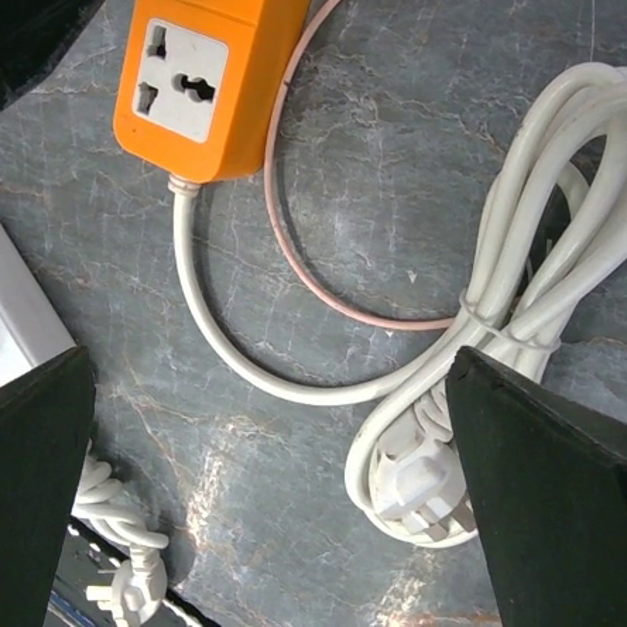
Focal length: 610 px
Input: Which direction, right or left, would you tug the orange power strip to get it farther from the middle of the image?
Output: Left
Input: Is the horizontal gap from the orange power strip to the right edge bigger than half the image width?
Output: Yes
